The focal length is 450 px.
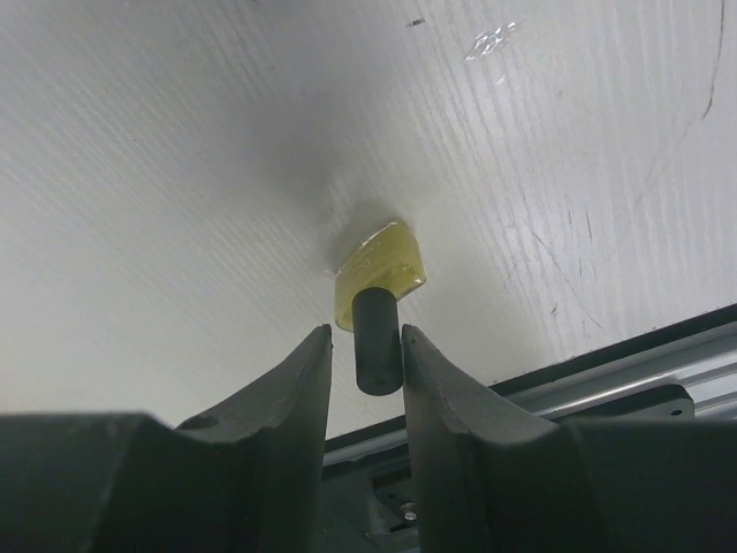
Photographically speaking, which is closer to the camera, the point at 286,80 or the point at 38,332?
the point at 286,80

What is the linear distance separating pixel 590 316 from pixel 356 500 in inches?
7.98

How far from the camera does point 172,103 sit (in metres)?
0.144

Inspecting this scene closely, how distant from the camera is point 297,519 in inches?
2.99

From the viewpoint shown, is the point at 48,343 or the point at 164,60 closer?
the point at 164,60

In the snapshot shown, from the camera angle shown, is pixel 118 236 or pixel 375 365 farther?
pixel 118 236

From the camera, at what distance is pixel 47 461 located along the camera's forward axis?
32 mm

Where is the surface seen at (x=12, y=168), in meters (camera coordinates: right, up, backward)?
(-0.125, 0.040, -0.156)

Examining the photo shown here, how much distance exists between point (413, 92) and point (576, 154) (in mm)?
65

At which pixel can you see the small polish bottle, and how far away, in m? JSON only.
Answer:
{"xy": [379, 267], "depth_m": 0.157}

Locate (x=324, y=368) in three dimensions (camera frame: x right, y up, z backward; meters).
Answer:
(-0.012, -0.022, -0.115)

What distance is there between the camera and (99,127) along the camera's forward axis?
5.83 inches

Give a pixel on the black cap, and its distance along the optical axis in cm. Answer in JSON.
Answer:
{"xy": [377, 341], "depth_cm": 13.9}

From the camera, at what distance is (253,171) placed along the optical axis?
6.32 inches

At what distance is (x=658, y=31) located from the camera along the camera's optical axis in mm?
138

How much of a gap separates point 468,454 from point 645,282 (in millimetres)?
191

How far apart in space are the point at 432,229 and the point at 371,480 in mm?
194

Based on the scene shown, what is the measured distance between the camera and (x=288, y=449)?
67 millimetres

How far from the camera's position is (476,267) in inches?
7.60
